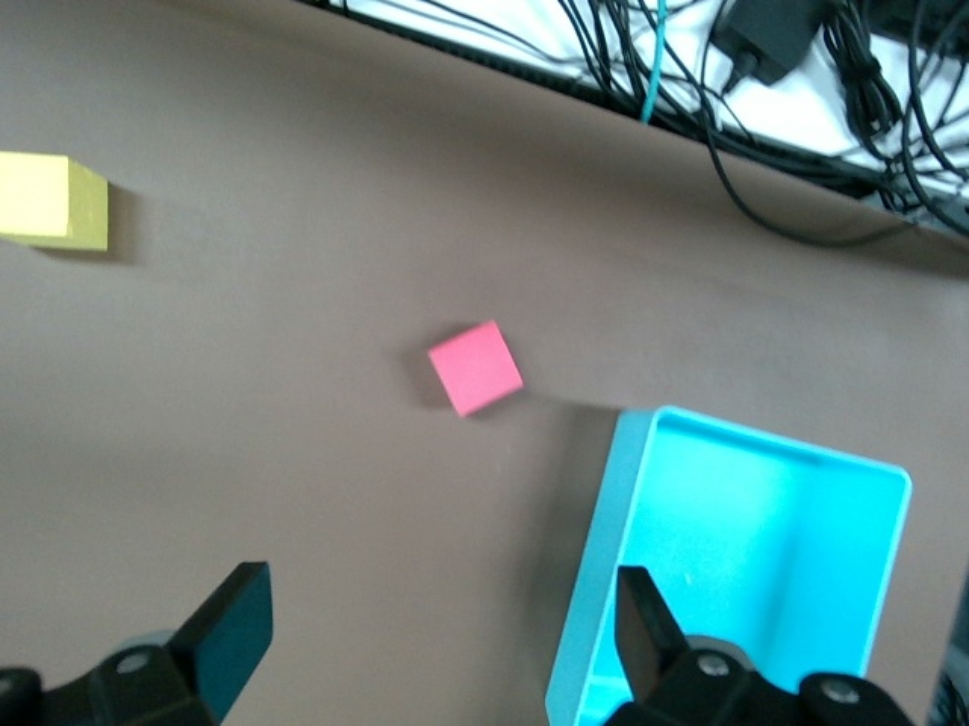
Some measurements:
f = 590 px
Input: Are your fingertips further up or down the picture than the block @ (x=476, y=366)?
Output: down
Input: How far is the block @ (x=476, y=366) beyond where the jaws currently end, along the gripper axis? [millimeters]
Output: 331 mm
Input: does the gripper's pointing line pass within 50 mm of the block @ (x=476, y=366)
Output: yes
